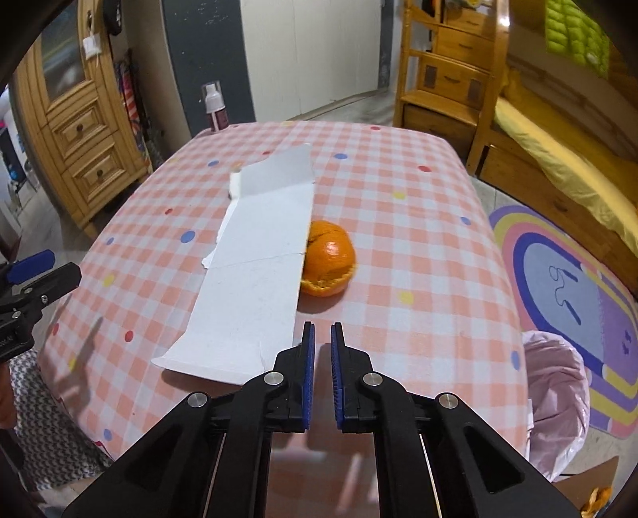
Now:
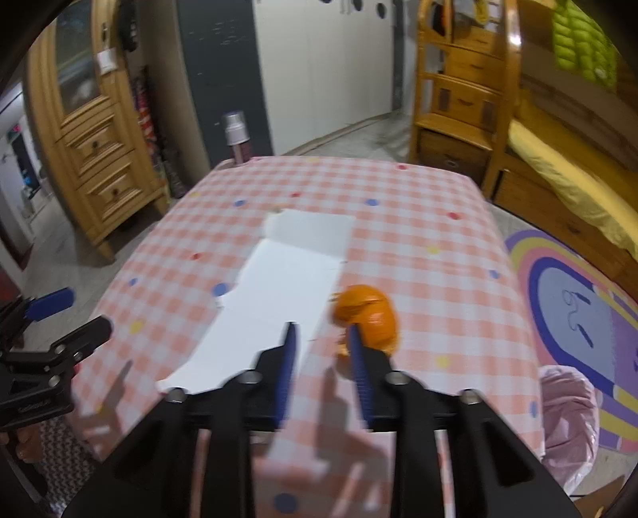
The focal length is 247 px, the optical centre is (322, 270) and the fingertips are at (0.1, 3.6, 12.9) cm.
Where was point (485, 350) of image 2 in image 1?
[454, 288]
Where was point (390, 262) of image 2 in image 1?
[354, 205]
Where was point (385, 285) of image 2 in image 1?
[347, 225]
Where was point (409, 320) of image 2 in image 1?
[370, 256]
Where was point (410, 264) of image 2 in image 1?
[374, 207]
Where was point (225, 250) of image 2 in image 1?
[198, 202]
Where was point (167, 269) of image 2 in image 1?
[142, 225]
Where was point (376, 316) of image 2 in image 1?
[330, 244]
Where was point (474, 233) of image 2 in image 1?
[445, 184]
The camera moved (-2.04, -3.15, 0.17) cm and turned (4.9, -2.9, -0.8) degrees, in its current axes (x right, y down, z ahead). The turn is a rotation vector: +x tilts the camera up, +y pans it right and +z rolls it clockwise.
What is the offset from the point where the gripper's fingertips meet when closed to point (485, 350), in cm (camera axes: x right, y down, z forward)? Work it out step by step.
Match in image 1: (454, 288)
Lens distortion: too large to triangulate
Depth by eye ≈ 14.7 cm
Right of the camera ≈ 12.1 cm
Down from the camera ≈ 5.9 cm
Offset = (right, down, depth) - fingertips = (12.1, 5.9, 14.7) - (0.1, 3.6, 12.9) = (12.0, 2.3, 1.8) cm
Between the fingers? no
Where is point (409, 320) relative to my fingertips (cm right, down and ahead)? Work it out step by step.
Match in image 1: (370, 256)
Lens distortion: too large to triangulate
Depth by eye ≈ 17.1 cm
Right of the camera ≈ 6.4 cm
Down from the camera ≈ 3.7 cm
Offset = (right, down, depth) - fingertips = (6.4, 3.7, 17.1) - (0.1, 3.6, 12.9) = (6.3, 0.1, 4.2) cm
Between the fingers? no
